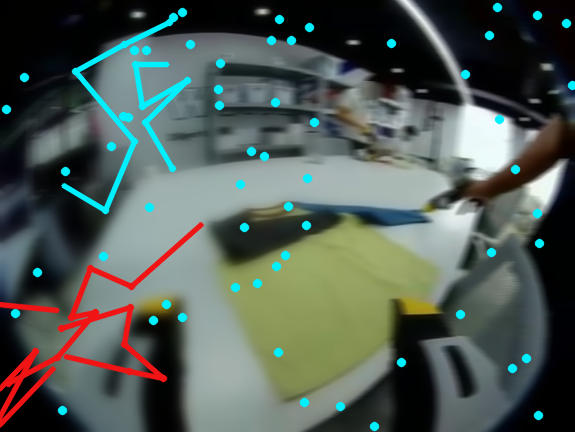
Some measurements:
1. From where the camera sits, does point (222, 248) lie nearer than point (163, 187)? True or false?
true
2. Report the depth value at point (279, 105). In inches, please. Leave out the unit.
82.2
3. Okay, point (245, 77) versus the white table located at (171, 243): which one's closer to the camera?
white table located at (171, 243)
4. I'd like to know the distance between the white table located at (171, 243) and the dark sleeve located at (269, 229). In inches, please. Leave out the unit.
9.0
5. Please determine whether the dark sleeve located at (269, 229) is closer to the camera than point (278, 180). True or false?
true
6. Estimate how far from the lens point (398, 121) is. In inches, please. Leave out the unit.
142.4
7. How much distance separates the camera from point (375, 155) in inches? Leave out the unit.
57.4
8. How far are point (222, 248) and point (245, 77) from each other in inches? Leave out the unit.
112.6
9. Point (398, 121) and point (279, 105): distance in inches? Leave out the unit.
126.6
